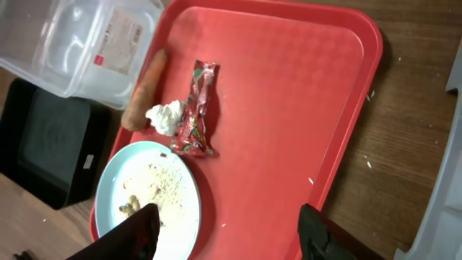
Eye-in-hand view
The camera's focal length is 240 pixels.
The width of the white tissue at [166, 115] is 4.5 centimetres.
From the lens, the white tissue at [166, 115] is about 29.8 centimetres away.
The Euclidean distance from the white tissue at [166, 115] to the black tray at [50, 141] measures 31.1 centimetres.
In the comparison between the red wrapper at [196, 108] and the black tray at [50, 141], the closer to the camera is the red wrapper.
